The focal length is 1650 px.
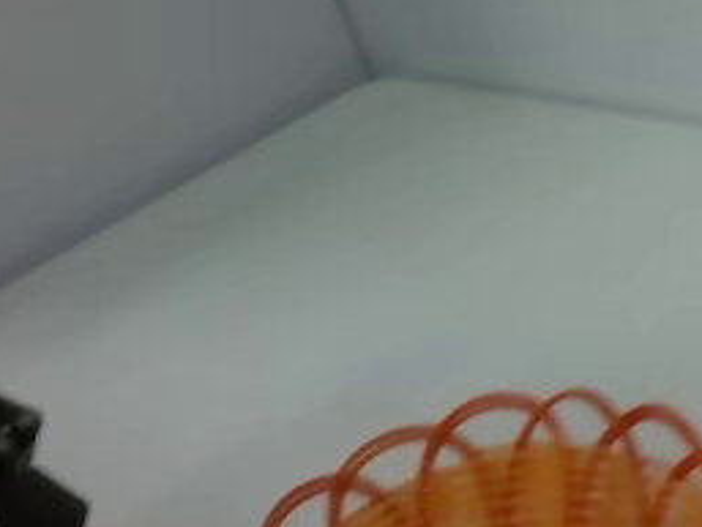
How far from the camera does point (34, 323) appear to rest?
2.549ft

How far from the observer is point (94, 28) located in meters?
0.827

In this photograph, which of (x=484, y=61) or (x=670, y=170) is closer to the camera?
(x=670, y=170)

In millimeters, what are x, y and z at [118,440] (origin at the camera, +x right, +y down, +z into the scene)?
(-86, 65, 630)

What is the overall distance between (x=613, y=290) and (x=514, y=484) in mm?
146

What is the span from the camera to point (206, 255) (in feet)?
2.511

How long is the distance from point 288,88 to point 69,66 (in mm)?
120

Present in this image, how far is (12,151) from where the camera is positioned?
827mm

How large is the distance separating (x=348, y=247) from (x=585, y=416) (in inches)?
8.46

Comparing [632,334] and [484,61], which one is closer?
[632,334]

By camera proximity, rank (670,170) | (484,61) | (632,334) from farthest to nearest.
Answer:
(484,61), (670,170), (632,334)

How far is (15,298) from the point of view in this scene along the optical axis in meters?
0.814

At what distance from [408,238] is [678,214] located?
0.126m

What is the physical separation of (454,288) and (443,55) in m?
0.225

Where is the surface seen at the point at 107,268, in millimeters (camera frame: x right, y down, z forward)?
(-116, 2, 802)

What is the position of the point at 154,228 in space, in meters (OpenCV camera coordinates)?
(-0.097, -0.018, 0.828)

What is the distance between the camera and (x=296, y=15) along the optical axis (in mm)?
873

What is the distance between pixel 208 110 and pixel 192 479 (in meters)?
0.324

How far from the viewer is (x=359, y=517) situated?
458 millimetres

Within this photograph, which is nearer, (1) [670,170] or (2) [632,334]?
(2) [632,334]

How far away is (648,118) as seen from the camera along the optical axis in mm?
698

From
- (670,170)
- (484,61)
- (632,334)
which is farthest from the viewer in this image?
(484,61)

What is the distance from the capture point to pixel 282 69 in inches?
34.57
